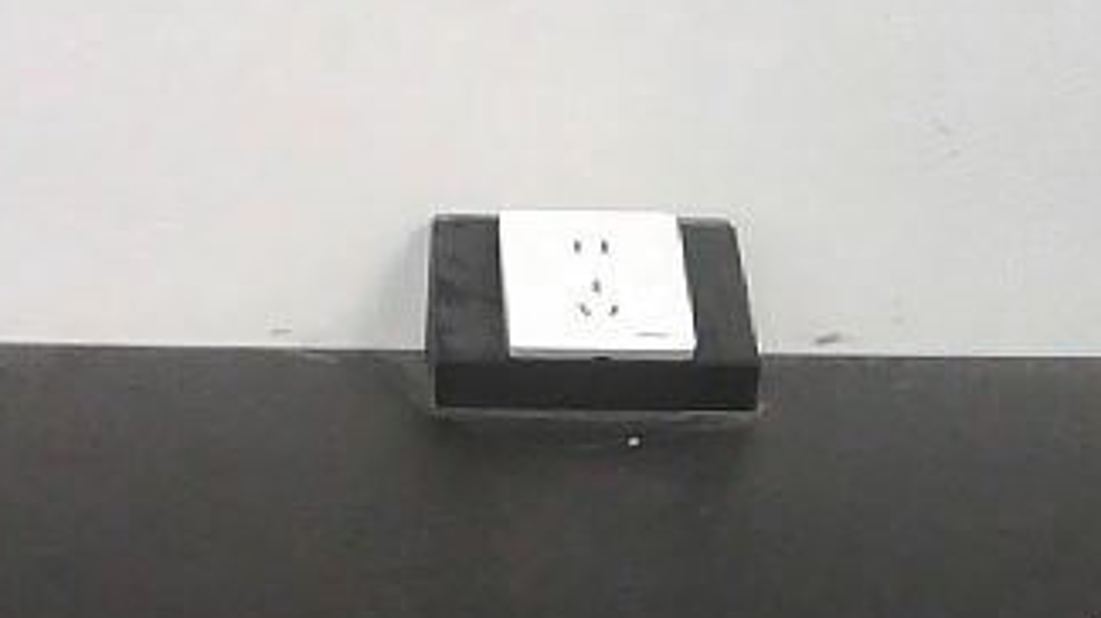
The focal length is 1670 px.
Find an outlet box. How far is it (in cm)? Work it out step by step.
Location: (596, 280)
Opposite edges: (504, 285), (688, 285)
Span in pixels = 688 − 504 = 184 px
Physical span ≈ 8.4 cm
Distance from the camera = focal length × physical span ÷ span in pixels = 1670 × 8.4 ÷ 184 = 76.2 cm
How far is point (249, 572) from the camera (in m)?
0.59
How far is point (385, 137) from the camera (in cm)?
78.5
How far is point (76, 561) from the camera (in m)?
0.59
